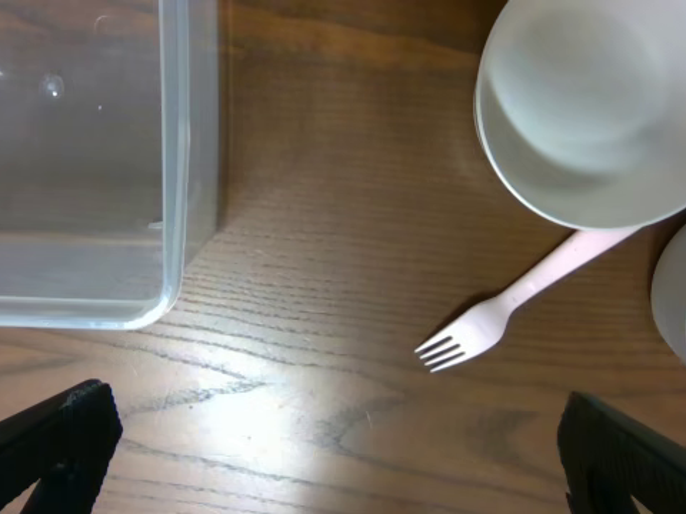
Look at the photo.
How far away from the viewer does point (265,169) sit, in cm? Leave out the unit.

24.6

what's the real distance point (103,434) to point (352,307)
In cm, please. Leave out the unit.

18.1

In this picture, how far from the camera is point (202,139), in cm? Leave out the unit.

24.3

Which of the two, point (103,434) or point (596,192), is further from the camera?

point (596,192)

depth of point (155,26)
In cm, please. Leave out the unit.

22.9

